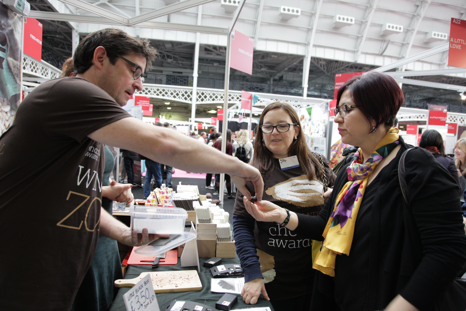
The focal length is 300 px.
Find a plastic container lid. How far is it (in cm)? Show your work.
Position in the image: (166, 246)
Edge pixels: (136, 253), (197, 234)
Apparent size = sqrt((197 - 136)^2 + (253 - 234)^2) = 64 px
True size: about 16.6 cm
Depth = focal length * true size / apparent size = 300 * 16.6 / 64 = 77.8 cm
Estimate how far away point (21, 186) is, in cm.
64.8
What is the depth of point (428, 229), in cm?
72.7
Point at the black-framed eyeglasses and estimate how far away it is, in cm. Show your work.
Position in the image: (278, 127)
Edge pixels: (260, 129), (297, 124)
Apparent size = sqrt((297 - 260)^2 + (129 - 124)^2) = 37 px
True size: about 14.9 cm
Depth = focal length * true size / apparent size = 300 * 14.9 / 37 = 120.8 cm
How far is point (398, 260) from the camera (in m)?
0.779
